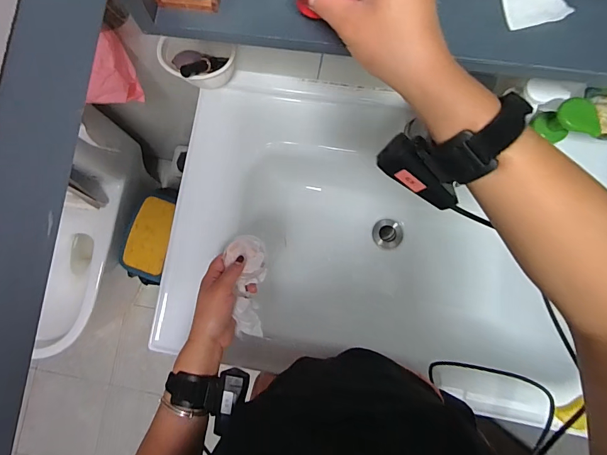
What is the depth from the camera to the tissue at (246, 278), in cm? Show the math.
Opposite edges: (244, 234), (249, 335)
Real size across the view ≈ 14.5 cm
Apparent size = √((249 - 244)² + (335 - 234)²) = 101 px
Focal length ≈ 370 px
Depth = focal length · real size / apparent size = 370 · 14.5 / 101 = 53.1 cm
